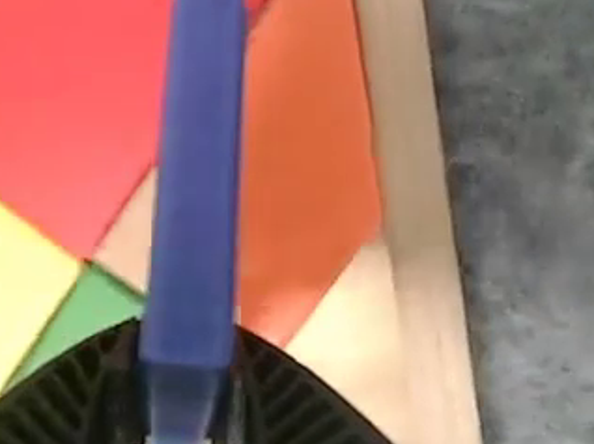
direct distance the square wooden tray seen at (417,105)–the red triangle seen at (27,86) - 6.9 cm
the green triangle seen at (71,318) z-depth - 15.5 cm
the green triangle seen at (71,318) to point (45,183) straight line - 2.6 cm
